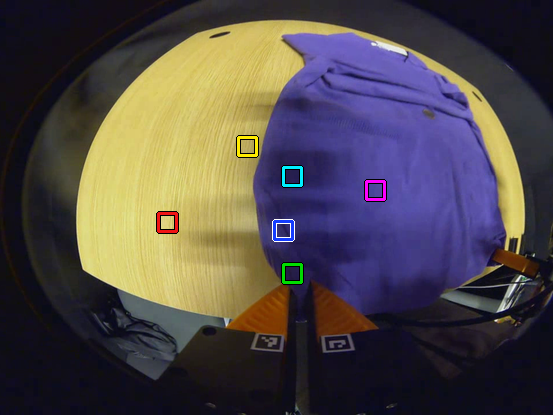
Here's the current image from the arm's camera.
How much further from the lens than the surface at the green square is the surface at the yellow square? 3.2 cm.
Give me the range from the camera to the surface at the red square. 18.1 cm.
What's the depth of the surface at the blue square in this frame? 16.8 cm.
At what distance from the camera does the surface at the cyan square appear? 17.2 cm.
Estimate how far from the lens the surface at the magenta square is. 16.7 cm.
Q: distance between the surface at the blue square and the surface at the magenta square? 10.3 cm.
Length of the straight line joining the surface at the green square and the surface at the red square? 14.6 cm.
